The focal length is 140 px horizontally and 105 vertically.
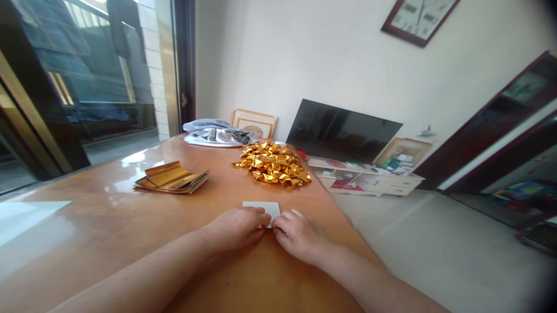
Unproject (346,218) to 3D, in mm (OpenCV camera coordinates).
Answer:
(209, 240, 435)

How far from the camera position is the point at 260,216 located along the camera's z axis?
0.280m

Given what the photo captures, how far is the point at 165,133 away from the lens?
1.355m

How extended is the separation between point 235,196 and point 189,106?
4.192 ft

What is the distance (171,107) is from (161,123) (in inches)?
10.93

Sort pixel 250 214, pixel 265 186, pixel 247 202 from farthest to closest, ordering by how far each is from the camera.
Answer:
pixel 265 186, pixel 247 202, pixel 250 214

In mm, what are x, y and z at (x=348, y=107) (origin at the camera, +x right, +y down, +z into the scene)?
(760, -783, 1532)

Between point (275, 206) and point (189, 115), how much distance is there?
4.526 feet

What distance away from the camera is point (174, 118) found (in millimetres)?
1241

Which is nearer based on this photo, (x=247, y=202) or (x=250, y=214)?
(x=250, y=214)

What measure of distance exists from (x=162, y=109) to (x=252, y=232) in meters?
1.605

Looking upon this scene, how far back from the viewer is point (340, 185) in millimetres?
2049

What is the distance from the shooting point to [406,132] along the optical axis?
2009 mm

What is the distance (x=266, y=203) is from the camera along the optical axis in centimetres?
41.7

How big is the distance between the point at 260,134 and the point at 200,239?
150.5 cm

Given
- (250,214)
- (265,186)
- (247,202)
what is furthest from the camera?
(265,186)

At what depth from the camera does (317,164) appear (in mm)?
1580

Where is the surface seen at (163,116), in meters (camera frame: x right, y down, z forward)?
(-1.070, -0.537, 1.278)

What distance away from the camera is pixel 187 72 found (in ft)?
3.431

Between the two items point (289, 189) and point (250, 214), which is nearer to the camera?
point (250, 214)

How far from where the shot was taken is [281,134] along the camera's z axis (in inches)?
62.02

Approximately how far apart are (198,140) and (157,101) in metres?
0.868

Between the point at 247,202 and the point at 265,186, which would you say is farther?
the point at 265,186
